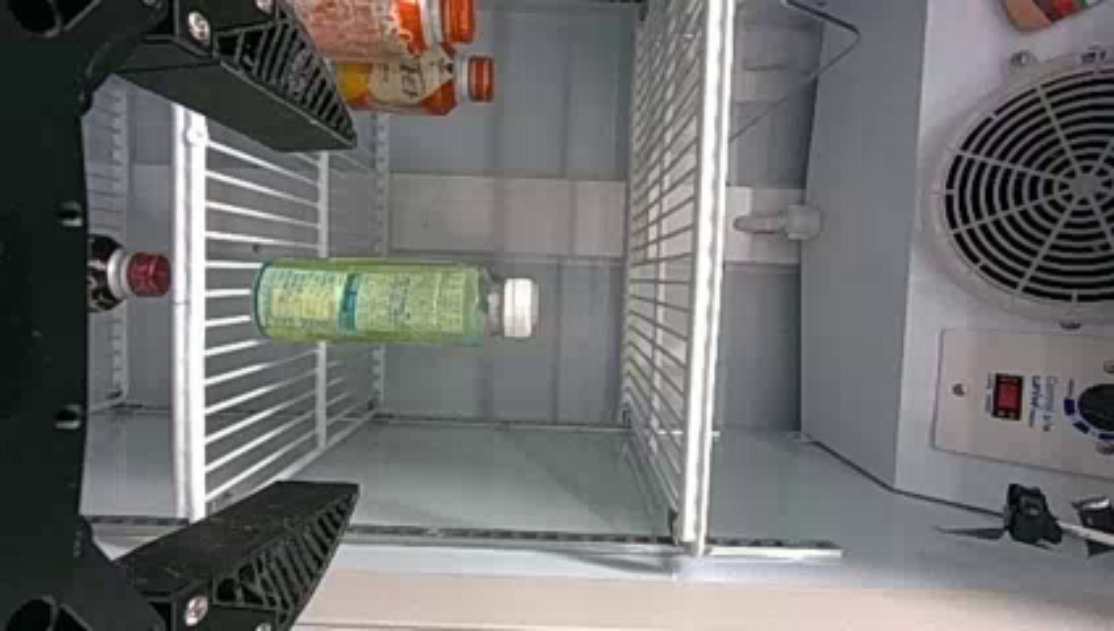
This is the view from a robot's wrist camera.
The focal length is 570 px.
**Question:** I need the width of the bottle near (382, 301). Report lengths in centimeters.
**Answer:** approx. 5.5 centimeters

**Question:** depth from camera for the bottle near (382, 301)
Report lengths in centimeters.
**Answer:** approx. 36.7 centimeters

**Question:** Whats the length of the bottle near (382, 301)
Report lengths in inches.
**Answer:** approx. 7.2 inches

